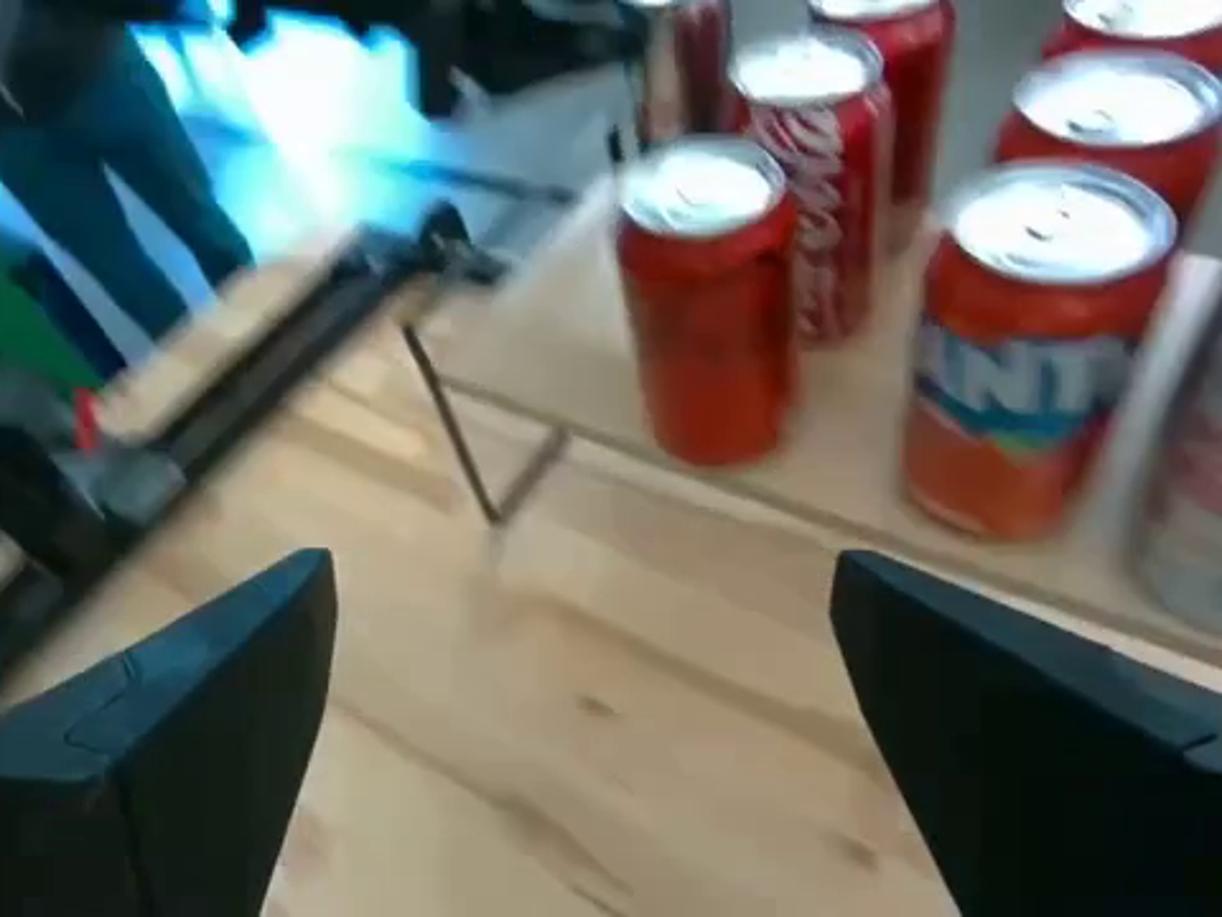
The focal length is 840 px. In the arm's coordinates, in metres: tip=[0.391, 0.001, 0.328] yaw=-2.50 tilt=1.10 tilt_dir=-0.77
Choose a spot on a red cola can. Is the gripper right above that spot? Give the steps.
Red cola can: at (703, 202)
Spot straight below the gripper: below the picture
Gap right in the picture ≈ 0.027 m
Gap up in the picture ≈ 0.190 m
Picture right, in the arm's axes = (cos(yaw), sin(yaw)) = (cos(-2.50), sin(-2.50)) = (-0.801, -0.598)
Picture up, in the arm's axes = (-sin(yaw), cos(yaw)) = (0.598, -0.801)
Move = gap right * picture right + gap up * picture up = 0.027 * (-0.801, -0.598) + 0.190 * (0.598, -0.801) = (0.092, -0.168) m
New position = tip + move = (0.391, 0.001) + (0.092, -0.168) = (0.483, -0.167) m
Length of the move = sqrt(0.092^2 + (-0.168)^2) = 0.192 m
Lined up (within 0.02 m)? 0.192 >= 0.02, so no
